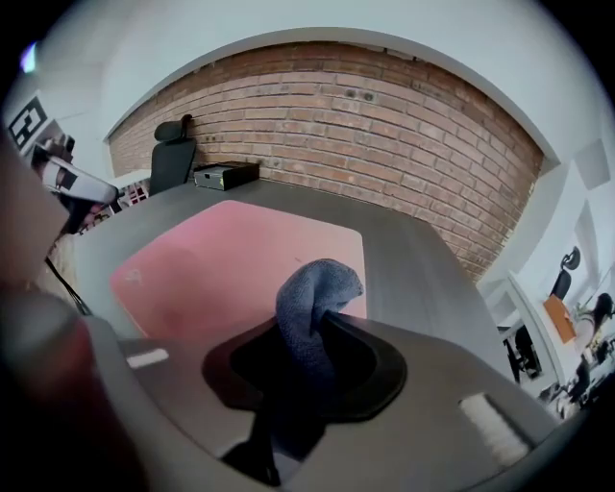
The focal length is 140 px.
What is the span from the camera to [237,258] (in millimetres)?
250

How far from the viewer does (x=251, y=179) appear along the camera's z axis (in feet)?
2.19

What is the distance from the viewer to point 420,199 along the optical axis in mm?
546

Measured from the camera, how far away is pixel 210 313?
0.16 metres

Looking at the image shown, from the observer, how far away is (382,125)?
45.3cm

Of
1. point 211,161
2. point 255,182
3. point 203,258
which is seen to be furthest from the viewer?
point 211,161

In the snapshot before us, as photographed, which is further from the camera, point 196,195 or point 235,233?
point 196,195

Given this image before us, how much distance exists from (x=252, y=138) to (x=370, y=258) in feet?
2.51

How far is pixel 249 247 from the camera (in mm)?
278

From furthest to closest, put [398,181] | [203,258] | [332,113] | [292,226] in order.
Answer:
[398,181] > [332,113] > [292,226] > [203,258]

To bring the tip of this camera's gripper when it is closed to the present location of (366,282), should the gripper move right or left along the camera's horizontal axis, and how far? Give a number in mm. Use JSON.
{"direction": "right", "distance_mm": 116}

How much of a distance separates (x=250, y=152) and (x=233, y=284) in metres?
0.72

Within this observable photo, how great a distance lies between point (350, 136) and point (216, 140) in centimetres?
74.2

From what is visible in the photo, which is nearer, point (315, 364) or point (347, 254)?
point (315, 364)

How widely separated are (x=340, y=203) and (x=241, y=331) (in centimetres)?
53.6

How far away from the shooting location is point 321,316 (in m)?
0.09

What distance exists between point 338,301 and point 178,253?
0.30m

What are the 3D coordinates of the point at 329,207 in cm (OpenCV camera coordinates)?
(8.4, -11.8, 51.2)

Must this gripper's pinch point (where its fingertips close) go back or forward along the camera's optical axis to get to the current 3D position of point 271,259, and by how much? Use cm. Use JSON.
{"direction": "forward", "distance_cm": 15.2}

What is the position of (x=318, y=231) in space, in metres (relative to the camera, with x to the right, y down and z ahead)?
(0.032, -0.022, 0.362)

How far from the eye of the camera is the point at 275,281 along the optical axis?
222 millimetres

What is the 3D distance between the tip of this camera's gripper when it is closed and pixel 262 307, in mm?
100

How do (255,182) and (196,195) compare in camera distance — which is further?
(255,182)

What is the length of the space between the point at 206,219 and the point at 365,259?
0.40 m

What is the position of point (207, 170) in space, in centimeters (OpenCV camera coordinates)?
(-45.6, -32.0, 56.0)

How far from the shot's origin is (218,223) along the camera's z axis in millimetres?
331

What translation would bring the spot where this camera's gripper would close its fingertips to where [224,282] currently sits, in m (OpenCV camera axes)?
(-0.119, 0.013, 0.098)
